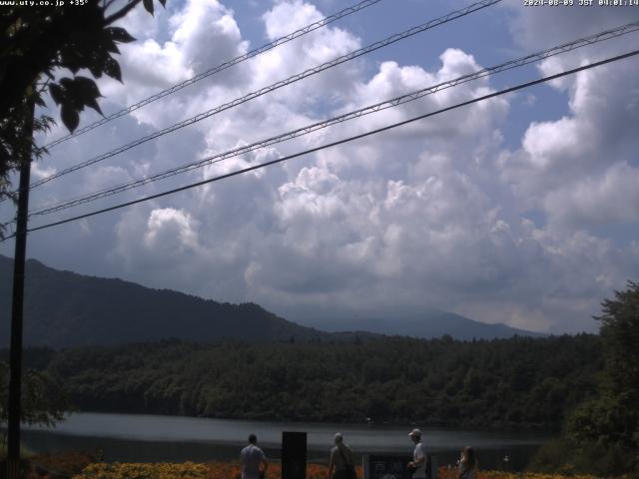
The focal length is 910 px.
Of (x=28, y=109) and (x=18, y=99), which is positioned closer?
(x=18, y=99)

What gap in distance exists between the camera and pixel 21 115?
741cm

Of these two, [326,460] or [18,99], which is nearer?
[18,99]

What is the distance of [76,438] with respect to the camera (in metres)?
61.2

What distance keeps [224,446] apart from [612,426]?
24063 millimetres

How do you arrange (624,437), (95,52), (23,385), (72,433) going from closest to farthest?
(95,52)
(23,385)
(624,437)
(72,433)

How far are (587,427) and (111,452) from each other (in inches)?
900

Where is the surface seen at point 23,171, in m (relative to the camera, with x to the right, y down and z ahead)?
(-6.74, -1.56, 20.61)

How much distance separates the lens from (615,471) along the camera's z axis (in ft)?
99.6

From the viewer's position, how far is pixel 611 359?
35.0 m

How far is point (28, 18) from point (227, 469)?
58.0 ft

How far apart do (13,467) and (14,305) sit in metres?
3.91

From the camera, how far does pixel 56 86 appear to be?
499cm

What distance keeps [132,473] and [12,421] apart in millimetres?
2844

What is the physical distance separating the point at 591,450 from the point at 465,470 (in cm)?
1960

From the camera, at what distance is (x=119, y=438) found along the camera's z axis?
59688 millimetres

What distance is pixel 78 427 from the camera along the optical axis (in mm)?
78625

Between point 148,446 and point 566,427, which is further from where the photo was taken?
point 148,446

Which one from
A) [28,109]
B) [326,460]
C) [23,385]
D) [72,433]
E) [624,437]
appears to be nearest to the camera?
[28,109]

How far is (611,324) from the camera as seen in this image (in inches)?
1398

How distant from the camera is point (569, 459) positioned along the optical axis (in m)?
35.1

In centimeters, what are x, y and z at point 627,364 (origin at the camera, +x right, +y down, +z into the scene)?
(1165, 474, 3425)

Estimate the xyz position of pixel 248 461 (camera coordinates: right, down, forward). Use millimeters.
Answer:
(-1264, 3932, 16031)
